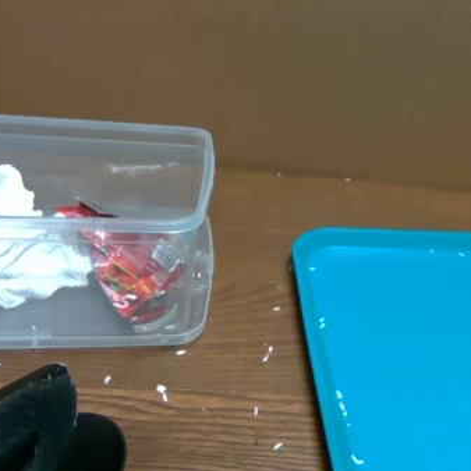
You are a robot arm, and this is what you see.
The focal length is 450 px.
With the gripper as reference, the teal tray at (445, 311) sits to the right.
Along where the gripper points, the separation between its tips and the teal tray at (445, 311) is 25 centimeters.
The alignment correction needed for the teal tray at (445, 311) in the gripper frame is 13 centimeters right and 16 centimeters down.
